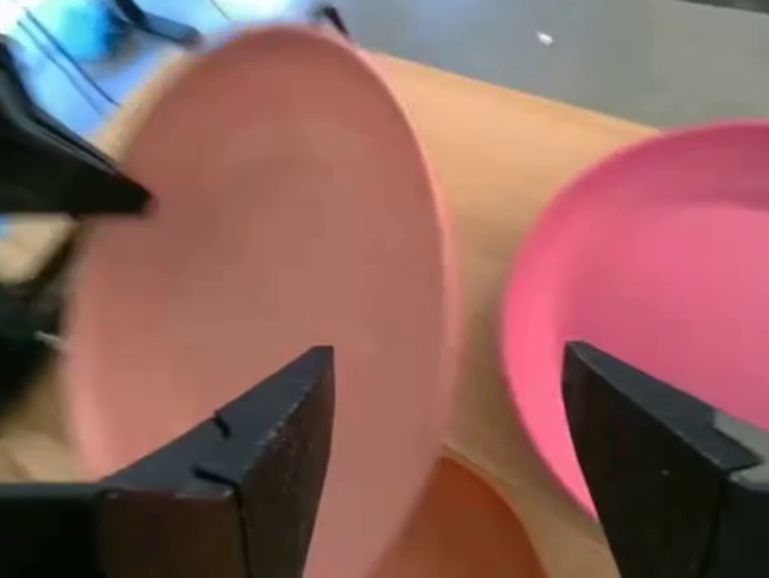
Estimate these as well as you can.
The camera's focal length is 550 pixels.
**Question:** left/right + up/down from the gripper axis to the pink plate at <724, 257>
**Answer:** 131 mm to the right / 22 mm down

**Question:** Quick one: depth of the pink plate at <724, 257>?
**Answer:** 238 mm

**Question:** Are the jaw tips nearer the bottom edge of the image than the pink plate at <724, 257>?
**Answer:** yes

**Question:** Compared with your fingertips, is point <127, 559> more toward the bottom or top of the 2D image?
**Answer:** bottom

